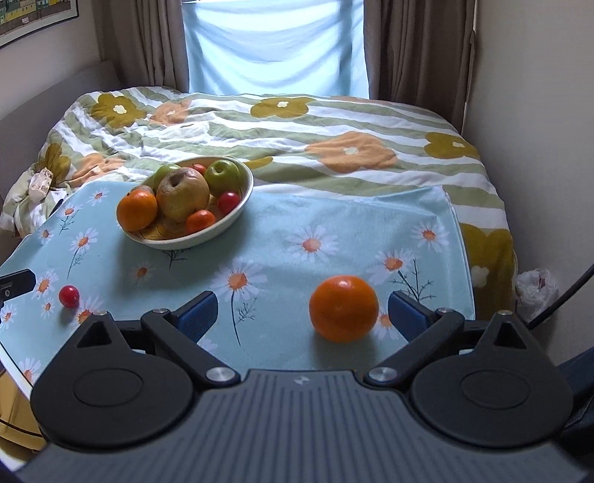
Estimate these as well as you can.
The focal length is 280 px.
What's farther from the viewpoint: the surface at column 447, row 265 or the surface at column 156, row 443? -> Of the surface at column 447, row 265 and the surface at column 156, row 443, the camera is farther from the surface at column 447, row 265.
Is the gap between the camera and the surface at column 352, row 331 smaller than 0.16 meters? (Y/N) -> N
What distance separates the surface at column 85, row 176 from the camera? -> The depth of the surface at column 85, row 176 is 0.829 meters.
